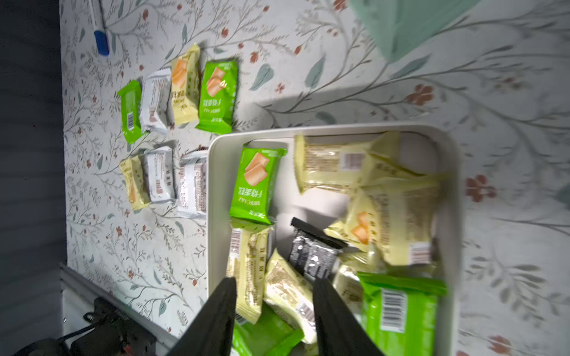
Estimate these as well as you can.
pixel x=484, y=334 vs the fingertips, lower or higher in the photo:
Lower.
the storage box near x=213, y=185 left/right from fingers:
Left: 62 millimetres.
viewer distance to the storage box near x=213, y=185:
192 millimetres.
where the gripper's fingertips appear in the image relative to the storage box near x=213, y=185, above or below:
Below.
